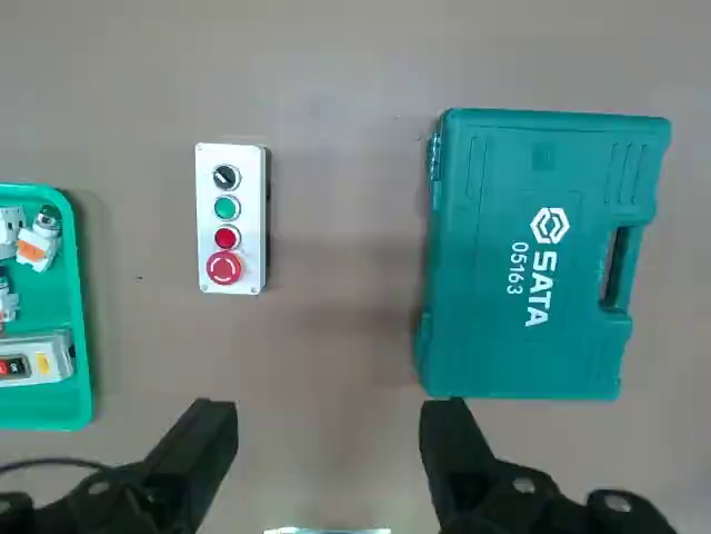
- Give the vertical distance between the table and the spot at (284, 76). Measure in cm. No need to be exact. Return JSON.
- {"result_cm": 0}
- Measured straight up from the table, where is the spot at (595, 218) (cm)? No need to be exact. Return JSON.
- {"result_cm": 7}
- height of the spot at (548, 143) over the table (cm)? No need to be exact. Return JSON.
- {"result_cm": 7}
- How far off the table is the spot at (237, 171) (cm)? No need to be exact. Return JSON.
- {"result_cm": 7}
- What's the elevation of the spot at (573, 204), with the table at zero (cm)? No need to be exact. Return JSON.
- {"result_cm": 7}
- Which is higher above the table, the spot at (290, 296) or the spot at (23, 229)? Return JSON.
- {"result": "spot at (23, 229)"}
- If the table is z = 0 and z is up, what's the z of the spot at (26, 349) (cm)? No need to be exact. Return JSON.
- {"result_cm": 5}
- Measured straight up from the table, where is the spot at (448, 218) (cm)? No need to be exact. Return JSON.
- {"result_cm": 7}
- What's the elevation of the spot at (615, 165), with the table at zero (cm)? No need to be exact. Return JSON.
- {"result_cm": 7}
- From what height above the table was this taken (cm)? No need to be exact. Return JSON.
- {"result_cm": 55}
